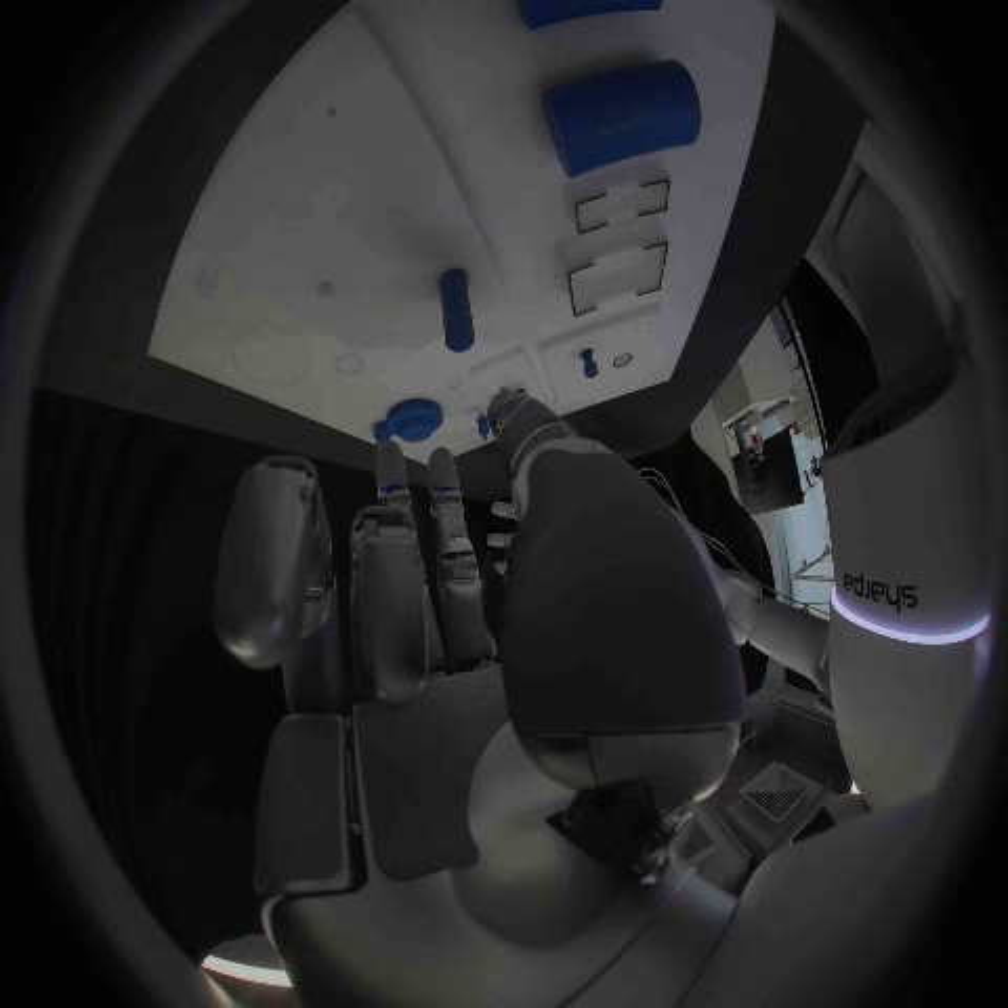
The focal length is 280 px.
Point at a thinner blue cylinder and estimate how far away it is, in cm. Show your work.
Position in the image: (460, 334)
Opposite edges: (451, 269), (461, 351)
Apparent span = √((461 - 451)² + (351 - 269)²) = 83 px
Physical span ≈ 4.2 cm
Depth = focal length × physical span / apparent span = 280 × 4.2 / 83 = 14.2 cm
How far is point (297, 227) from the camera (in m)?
0.08
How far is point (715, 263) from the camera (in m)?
0.15
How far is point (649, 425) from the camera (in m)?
0.51
